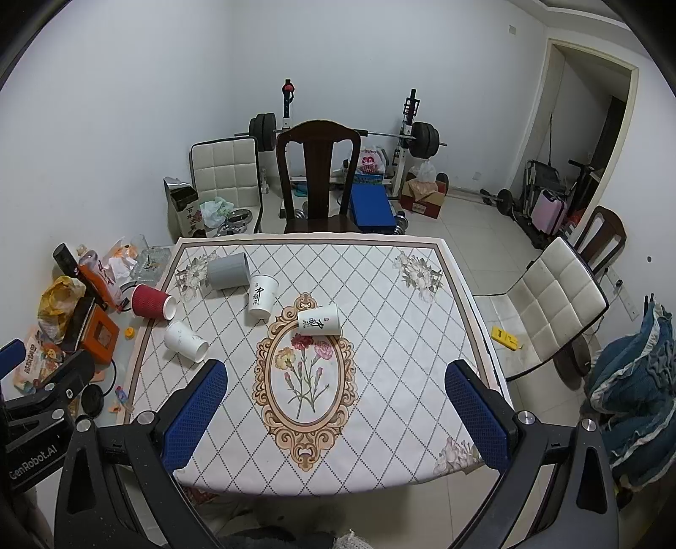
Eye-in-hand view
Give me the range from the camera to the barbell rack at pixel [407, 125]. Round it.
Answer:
The depth is 1.8 m.
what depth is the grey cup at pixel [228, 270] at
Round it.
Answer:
I'd estimate 0.6 m.
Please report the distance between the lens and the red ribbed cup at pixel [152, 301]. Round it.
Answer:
It's about 0.5 m away.
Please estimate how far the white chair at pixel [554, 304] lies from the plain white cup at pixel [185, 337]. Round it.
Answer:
1.3 m
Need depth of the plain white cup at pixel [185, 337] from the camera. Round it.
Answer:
Approximately 0.5 m.
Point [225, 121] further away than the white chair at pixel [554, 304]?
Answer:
yes
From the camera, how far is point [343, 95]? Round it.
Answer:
Maybe 1.8 m.
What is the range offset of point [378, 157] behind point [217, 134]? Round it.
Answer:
Roughly 0.5 m.
